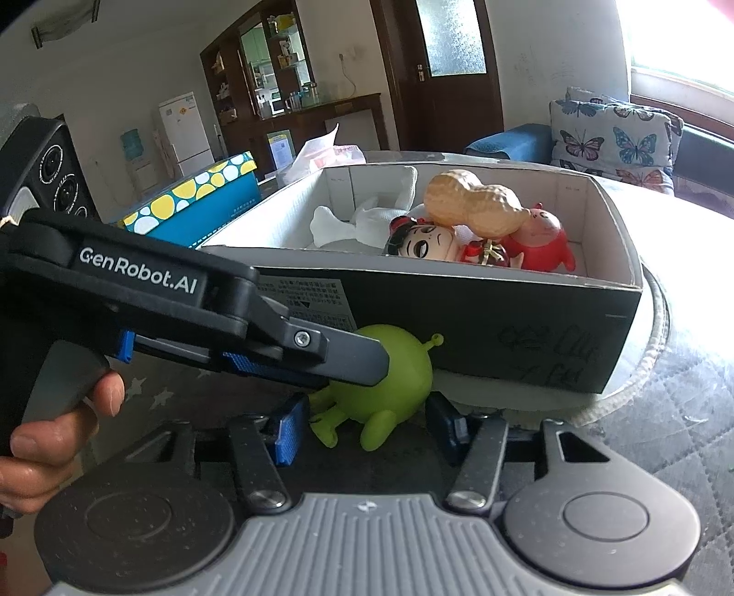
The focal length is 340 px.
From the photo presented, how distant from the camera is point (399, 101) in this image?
2137 mm

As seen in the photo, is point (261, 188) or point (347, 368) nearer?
point (347, 368)

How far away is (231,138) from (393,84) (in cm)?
268.0

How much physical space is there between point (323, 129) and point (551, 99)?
6.520 ft

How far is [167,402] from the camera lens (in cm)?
21.2

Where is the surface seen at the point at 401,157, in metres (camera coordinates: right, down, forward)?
(0.070, -0.324, 0.633)

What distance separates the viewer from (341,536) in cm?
4.7

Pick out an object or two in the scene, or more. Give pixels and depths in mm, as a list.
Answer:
- green toy (394, 380): 143 mm
- box (504, 330): 152 mm

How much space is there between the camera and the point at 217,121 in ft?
12.33

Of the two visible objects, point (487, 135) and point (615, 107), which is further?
point (487, 135)

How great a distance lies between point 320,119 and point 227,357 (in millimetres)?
2328

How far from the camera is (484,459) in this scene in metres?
0.07

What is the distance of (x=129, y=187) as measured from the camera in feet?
10.99

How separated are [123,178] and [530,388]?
478.1cm

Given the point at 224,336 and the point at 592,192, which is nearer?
the point at 224,336

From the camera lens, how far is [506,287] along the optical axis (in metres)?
0.14

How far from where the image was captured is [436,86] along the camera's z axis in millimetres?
2022

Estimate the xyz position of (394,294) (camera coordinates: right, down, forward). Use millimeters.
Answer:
(13, -11, 164)
